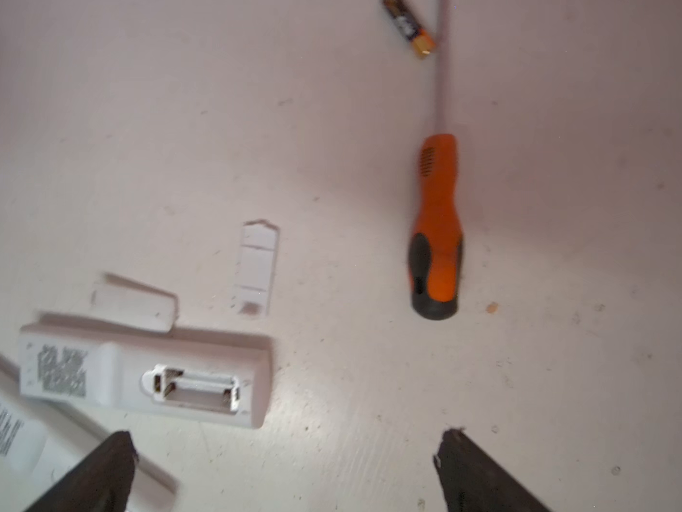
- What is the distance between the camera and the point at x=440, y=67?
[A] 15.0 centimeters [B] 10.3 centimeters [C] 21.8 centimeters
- [C] 21.8 centimeters
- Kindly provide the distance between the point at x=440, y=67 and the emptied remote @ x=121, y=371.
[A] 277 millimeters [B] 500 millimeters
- [A] 277 millimeters
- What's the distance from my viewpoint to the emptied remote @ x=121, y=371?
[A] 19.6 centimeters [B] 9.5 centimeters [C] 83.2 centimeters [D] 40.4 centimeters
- [A] 19.6 centimeters
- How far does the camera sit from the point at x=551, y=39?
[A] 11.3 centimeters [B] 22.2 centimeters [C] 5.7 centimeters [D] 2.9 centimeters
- [B] 22.2 centimeters
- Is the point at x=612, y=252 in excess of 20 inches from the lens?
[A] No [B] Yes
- [A] No
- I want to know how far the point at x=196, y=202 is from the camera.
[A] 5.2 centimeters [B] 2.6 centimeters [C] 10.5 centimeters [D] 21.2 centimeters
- [D] 21.2 centimeters
